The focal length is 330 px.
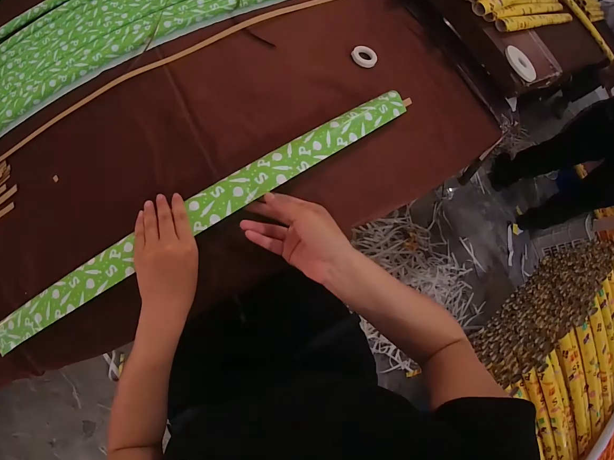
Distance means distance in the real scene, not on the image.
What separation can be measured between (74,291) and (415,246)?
118.7cm

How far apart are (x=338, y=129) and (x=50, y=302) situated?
1.451 ft

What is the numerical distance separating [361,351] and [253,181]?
0.361 meters

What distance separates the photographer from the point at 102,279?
0.328m

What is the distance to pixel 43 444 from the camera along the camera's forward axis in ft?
2.695

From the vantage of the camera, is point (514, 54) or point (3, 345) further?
point (514, 54)

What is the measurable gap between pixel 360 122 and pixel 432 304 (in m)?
0.256

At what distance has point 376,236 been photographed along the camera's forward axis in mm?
1235

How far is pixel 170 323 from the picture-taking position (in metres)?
0.320

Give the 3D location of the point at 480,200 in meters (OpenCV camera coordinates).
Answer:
(0.829, -0.135, 1.380)

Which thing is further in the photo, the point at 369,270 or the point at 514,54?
the point at 514,54

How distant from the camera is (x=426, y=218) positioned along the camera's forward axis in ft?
4.298

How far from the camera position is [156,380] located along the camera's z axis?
31.1cm

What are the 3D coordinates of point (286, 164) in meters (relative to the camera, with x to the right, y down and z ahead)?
(-0.024, -0.082, 0.401)

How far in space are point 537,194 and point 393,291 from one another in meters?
1.745

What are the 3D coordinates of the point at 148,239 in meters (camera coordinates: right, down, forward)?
(-0.175, 0.011, 0.332)

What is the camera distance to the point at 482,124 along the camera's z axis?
0.531 meters

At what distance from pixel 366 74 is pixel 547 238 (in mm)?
1523

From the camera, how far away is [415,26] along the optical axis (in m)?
0.550

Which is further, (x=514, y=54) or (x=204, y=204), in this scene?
(x=514, y=54)

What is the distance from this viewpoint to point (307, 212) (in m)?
0.359
